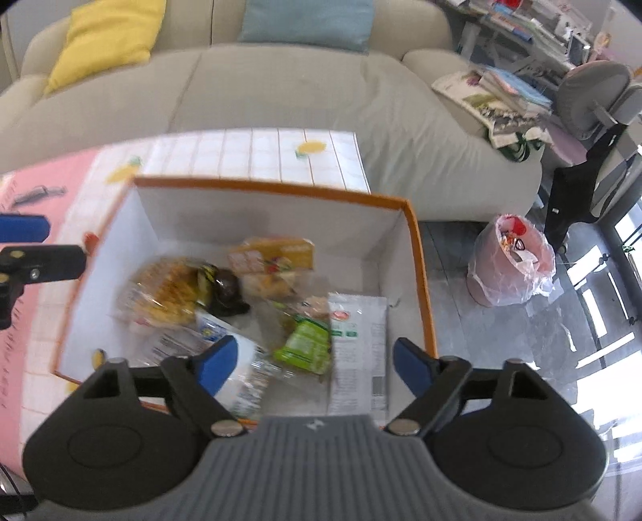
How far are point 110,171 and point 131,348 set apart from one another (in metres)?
0.34

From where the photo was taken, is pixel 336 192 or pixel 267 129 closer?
pixel 336 192

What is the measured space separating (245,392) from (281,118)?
511 mm

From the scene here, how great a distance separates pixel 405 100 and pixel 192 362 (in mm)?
759

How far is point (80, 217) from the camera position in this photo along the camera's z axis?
1.167 feet

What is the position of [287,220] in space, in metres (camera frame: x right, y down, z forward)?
(-0.031, -0.053, 0.312)

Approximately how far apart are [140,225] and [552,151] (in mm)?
1125

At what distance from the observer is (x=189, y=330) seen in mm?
259

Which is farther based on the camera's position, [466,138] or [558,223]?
[558,223]

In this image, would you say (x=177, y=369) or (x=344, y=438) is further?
(x=177, y=369)

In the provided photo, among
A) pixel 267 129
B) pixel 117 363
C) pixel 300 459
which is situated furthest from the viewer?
pixel 267 129

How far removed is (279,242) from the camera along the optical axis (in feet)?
0.75

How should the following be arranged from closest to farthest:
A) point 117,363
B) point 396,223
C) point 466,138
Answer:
point 117,363 → point 396,223 → point 466,138

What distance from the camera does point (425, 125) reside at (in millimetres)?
616

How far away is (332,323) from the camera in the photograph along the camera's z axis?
0.28m

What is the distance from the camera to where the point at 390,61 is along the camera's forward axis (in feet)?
2.69

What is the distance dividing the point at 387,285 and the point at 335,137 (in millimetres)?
338

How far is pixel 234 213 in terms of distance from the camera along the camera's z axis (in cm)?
30.3

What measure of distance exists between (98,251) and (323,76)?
66.3 cm

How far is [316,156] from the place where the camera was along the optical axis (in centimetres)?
48.1

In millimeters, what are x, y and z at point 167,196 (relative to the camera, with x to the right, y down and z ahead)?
(-156, -78, 279)

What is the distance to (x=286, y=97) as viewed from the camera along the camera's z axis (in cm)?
56.9

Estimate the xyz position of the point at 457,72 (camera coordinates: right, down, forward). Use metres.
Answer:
(0.466, -0.662, 0.761)
